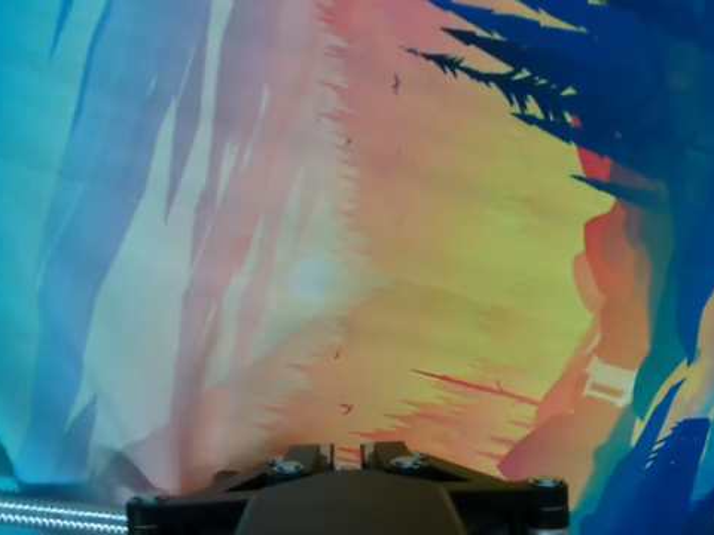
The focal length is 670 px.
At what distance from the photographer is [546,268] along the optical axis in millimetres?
336

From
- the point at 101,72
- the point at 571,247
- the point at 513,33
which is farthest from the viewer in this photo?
the point at 571,247

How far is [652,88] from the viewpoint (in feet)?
1.07

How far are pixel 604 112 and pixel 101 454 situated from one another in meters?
0.29

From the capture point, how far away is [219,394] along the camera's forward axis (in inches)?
12.37

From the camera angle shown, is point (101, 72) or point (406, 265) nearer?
point (101, 72)

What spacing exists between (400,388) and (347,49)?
0.533 ft

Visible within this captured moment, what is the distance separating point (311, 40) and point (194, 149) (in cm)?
7.0

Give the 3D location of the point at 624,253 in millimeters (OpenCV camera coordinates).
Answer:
(135, -7, 342)

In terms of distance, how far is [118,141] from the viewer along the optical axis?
28.7 cm

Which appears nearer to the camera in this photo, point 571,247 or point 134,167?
point 134,167

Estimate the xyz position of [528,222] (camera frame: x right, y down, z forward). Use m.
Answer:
(0.084, -0.022, 0.329)

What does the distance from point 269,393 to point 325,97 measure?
0.458 ft

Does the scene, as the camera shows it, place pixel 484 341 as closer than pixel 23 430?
No

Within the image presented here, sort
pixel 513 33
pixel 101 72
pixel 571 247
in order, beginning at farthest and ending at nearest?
1. pixel 571 247
2. pixel 513 33
3. pixel 101 72

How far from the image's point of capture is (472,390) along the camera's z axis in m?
0.34

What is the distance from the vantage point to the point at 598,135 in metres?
0.33

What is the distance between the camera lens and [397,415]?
1.101 feet

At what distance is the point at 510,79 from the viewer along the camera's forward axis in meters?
0.31

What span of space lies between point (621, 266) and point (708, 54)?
11.0 cm

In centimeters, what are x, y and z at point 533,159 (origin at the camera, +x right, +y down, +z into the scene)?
(8.4, -5.2, 32.3)

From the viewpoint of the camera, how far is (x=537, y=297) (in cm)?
33.8

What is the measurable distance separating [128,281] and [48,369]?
5.3 centimetres
